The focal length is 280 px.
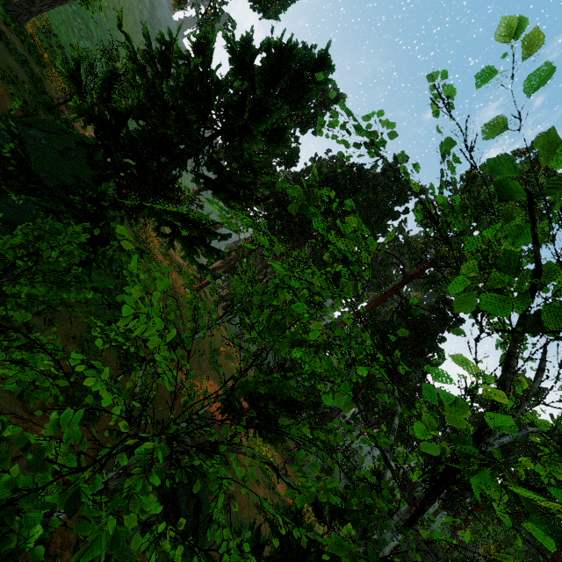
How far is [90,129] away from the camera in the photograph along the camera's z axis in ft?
81.1

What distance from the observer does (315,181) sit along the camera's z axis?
4238 mm

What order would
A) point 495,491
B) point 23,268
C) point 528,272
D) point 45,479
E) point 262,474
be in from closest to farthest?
1. point 45,479
2. point 528,272
3. point 495,491
4. point 23,268
5. point 262,474

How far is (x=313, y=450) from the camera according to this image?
15.3 feet

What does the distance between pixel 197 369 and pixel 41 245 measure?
72.7 ft

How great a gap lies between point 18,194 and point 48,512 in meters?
8.72

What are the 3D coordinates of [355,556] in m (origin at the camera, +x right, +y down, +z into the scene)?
(0.81, 3.00, 3.06)

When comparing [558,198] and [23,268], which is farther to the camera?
[23,268]

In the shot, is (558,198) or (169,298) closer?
(558,198)

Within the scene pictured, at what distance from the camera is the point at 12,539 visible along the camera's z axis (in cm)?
194

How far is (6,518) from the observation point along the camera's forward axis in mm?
1387

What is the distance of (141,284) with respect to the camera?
4.95 m

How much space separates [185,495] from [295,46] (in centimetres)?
1651

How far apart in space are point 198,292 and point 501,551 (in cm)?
3472

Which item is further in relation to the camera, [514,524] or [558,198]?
[514,524]

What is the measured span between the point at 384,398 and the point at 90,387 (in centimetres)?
1037

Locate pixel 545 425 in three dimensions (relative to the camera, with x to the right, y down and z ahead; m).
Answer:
(6.65, 3.63, 7.06)

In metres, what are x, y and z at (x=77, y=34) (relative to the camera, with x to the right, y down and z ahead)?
(-21.83, -26.45, 30.17)

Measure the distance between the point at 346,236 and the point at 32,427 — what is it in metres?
9.78

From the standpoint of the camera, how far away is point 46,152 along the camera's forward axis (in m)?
11.9

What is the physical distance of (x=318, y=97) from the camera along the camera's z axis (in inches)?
1501

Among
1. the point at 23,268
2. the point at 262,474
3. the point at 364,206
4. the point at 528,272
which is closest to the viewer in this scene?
the point at 528,272

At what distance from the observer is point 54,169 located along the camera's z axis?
39.5 feet
